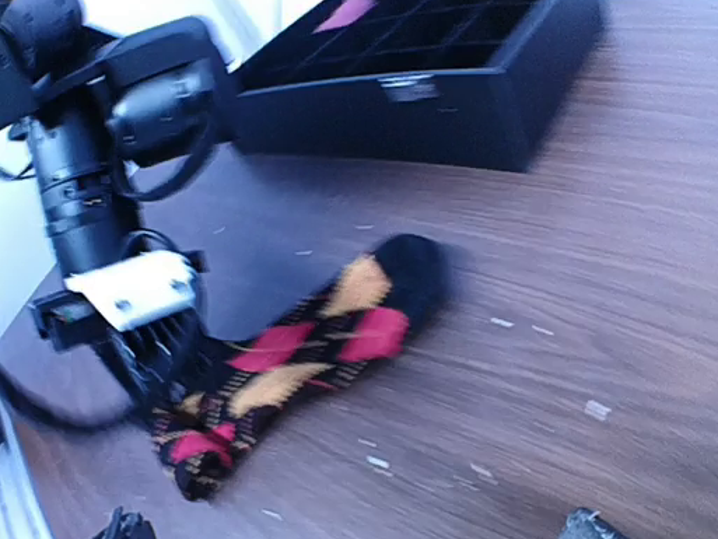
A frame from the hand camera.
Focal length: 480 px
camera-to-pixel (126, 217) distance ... 0.234 meters.
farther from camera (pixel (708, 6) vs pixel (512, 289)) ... Pixel (708, 6).
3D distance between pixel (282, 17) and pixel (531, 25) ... 0.641 meters.
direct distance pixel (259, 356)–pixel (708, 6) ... 0.509 meters.
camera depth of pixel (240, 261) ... 0.369 meters.
